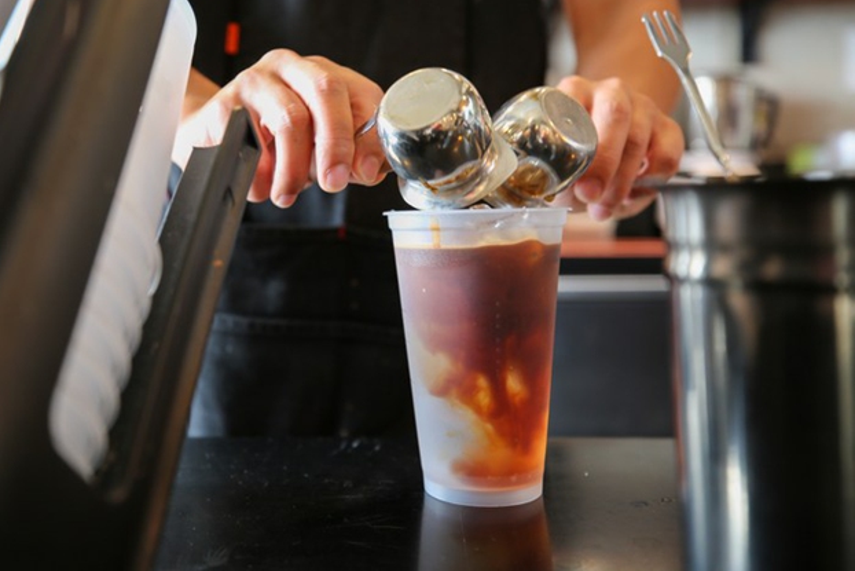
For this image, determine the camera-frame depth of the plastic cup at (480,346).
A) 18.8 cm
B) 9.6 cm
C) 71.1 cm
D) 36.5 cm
C)

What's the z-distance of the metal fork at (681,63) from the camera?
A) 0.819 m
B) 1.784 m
A)

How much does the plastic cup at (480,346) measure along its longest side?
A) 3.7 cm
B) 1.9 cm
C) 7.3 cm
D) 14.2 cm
D)

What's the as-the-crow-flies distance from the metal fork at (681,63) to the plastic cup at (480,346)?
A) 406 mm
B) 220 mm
B)

